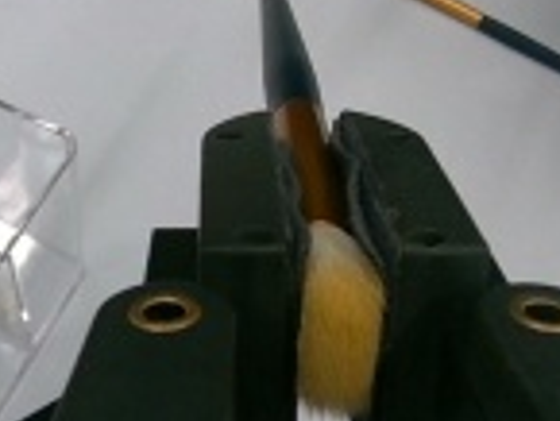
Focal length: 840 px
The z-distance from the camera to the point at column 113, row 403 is 6.6cm.
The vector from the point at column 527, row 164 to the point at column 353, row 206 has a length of 30.3cm.
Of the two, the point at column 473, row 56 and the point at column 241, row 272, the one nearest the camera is the point at column 241, row 272.
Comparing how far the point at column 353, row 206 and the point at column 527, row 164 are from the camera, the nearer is the point at column 353, row 206.
